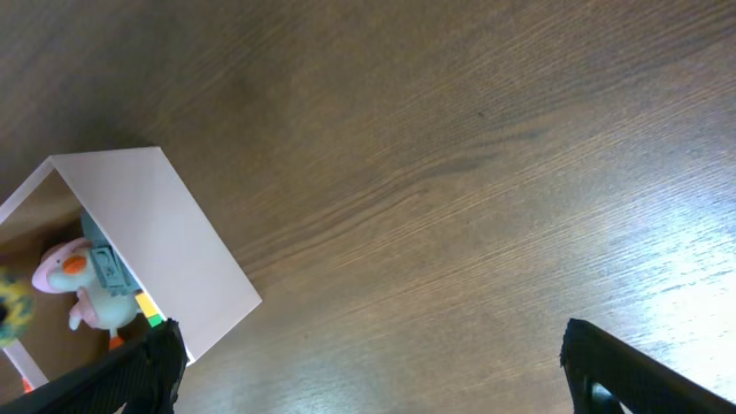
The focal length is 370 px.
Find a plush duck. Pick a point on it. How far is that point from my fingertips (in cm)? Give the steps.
Where the fingertips would meet: at (363, 342), depth ≈ 9.5 cm
Plush duck: at (64, 274), depth ≈ 37.2 cm
Forward = object depth - fingertip depth = 37.2 - 9.5 = 27.7 cm
Right of the fingertips ≈ -30.2 cm
Down from the fingertips ≈ 3.4 cm
Distance = √(forward² + right² + down²) = √(27.7² + (-30.2)² + 3.4²) = 41.1 cm
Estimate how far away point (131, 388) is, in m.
0.075
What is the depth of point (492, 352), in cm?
32.6
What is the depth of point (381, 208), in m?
0.324
